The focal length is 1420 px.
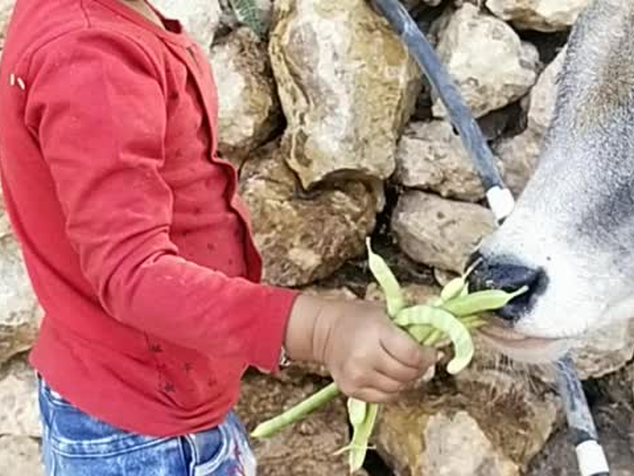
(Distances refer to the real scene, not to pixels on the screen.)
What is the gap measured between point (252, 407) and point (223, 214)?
854 mm

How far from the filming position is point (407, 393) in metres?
2.30

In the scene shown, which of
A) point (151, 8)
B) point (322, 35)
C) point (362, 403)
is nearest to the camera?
point (362, 403)

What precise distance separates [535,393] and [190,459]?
884 millimetres

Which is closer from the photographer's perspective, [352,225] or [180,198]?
[180,198]

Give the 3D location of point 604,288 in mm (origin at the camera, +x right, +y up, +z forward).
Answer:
(286, -51, 1410)

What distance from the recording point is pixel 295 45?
2222mm

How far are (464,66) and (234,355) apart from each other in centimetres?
106

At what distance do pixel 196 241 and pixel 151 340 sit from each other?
116 mm

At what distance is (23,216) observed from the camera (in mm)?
1468

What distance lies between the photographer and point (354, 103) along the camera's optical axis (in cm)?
221

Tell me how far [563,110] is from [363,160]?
0.74m

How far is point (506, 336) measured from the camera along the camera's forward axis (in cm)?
139

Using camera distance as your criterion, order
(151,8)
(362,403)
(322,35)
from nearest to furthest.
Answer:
(362,403) < (151,8) < (322,35)

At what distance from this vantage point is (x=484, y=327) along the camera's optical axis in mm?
1374

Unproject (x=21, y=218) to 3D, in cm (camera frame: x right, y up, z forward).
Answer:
(-30, 2, 148)

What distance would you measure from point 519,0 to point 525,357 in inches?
37.2

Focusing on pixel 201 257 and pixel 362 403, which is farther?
pixel 201 257

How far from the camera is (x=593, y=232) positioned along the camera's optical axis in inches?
55.1

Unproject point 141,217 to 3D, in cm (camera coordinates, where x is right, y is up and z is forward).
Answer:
(-16, 2, 127)

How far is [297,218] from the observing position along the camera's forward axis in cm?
228

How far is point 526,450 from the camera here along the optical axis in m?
2.27

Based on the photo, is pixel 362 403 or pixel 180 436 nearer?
pixel 362 403
